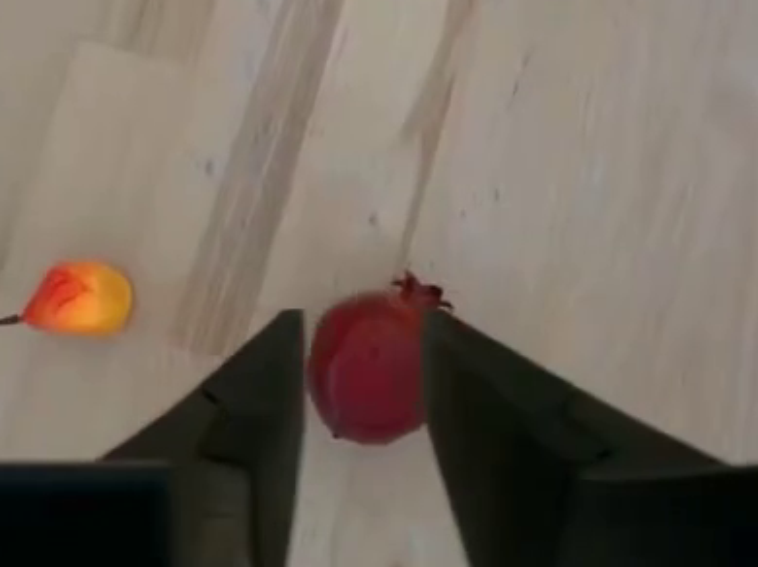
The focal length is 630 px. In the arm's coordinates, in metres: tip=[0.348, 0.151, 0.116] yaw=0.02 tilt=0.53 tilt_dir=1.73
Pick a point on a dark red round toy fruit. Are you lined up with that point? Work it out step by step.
Dark red round toy fruit: at (368, 366)
Going straight down, the gripper lands at: (353, 331)
Error right in the picture ≈ 0.005 m
Error up in the picture ≈ -0.010 m
Picture right, in the arm's axes = (cos(yaw), sin(yaw)) = (cos(0.02), sin(0.02)) = (1.000, 0.020)
Picture up, in the arm's axes = (-sin(yaw), cos(yaw)) = (-0.020, 1.000)
Move = error right × picture right + error up × picture up = 0.005 × (1.000, 0.020) + (-0.010) × (-0.020, 1.000) = (0.005, -0.010) m
Goal = tip + move = (0.348, 0.151) + (0.005, -0.010) = (0.353, 0.141) m
Length of the move = √(0.005² + (-0.010)²) = 0.011 m
Lined up (within 0.02 m)? 0.011 < 0.02, so yes
